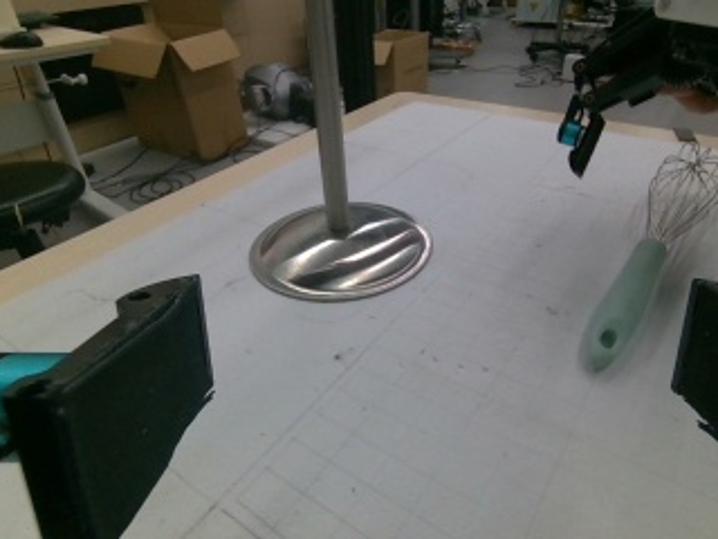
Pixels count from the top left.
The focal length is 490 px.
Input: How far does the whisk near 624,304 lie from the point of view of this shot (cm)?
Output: Somewhere near 28.7 cm.
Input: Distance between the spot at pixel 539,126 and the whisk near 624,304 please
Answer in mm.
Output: Close to 400 mm.
